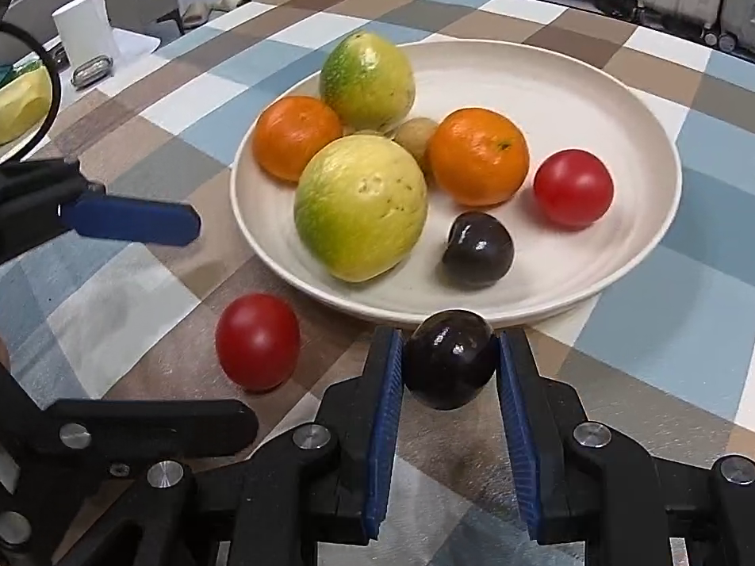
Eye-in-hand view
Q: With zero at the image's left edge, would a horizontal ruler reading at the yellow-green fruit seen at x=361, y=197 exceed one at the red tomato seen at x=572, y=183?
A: no
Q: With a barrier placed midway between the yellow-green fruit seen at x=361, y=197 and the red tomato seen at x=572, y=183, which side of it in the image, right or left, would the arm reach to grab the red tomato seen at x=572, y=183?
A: right
